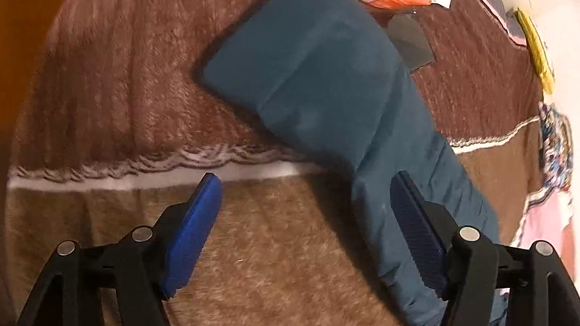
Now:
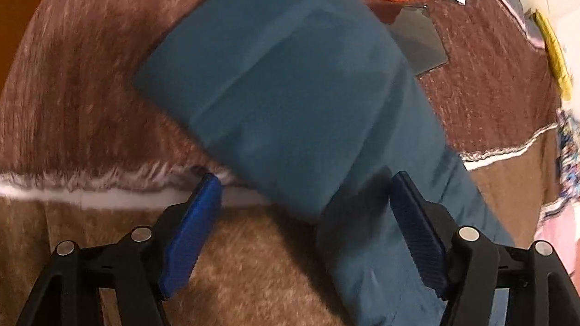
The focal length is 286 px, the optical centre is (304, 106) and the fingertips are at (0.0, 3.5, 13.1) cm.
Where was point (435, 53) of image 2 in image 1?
[423, 53]
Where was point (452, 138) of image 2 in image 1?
[440, 126]
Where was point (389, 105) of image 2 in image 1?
[393, 96]
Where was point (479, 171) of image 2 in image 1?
[465, 156]
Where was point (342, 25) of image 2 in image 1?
[357, 33]
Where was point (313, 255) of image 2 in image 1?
[341, 212]
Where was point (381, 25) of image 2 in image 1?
[383, 32]
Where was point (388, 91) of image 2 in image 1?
[392, 85]
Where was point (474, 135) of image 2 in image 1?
[459, 124]
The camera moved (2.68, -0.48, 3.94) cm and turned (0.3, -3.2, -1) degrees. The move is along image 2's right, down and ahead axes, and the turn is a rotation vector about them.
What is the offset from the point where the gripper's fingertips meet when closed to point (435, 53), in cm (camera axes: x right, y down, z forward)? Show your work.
Match in image 1: (423, 53)
Lens distortion: too large to triangulate
Depth ≈ 27.0 cm
Right of the camera ≈ 13.6 cm
Down from the camera ≈ -5.5 cm
Offset = (right, down, depth) - fingertips = (13.6, -5.5, 27.0) - (0.0, 3.5, 13.1) = (13.6, -9.0, 13.9) cm
Is that point where the fingertips would close? no
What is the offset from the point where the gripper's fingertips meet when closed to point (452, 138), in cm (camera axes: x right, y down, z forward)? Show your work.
Match in image 1: (440, 126)
Lens distortion: too large to triangulate
Depth ≈ 25.3 cm
Right of the camera ≈ 14.6 cm
Down from the camera ≈ 3.1 cm
Offset = (right, down, depth) - fingertips = (14.6, 3.1, 25.3) - (0.0, 3.5, 13.1) = (14.6, -0.4, 12.2) cm
Is that point where the fingertips would close? no
